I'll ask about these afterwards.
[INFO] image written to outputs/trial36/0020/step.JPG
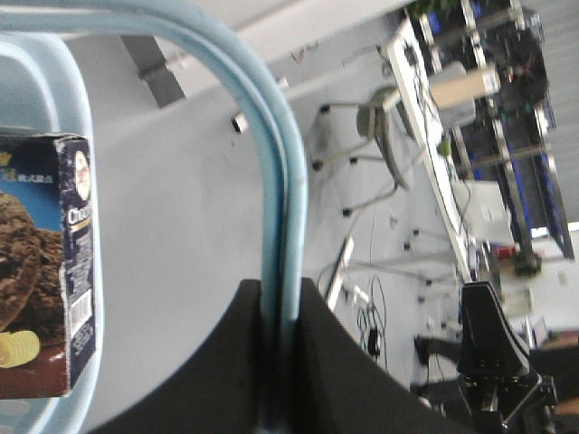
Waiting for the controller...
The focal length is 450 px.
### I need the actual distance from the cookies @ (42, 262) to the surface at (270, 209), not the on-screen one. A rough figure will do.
16cm

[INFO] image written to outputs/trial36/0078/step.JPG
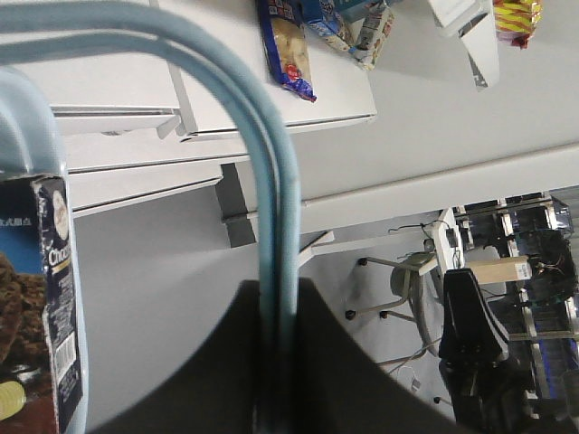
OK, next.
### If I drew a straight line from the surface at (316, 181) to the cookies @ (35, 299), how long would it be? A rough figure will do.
134cm

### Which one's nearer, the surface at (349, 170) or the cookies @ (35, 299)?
the cookies @ (35, 299)

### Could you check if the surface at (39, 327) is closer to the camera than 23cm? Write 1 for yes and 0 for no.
1

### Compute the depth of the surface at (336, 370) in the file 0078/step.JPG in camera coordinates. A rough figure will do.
7cm

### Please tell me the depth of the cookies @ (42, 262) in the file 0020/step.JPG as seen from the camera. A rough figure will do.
21cm

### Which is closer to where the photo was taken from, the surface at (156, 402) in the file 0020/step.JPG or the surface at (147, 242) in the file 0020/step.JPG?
the surface at (156, 402) in the file 0020/step.JPG

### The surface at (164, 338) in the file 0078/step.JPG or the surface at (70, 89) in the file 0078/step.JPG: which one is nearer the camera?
the surface at (70, 89) in the file 0078/step.JPG

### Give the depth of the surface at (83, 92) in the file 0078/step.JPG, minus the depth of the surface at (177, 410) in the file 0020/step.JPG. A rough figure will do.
32cm

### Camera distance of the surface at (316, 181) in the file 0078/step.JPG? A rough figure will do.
149cm

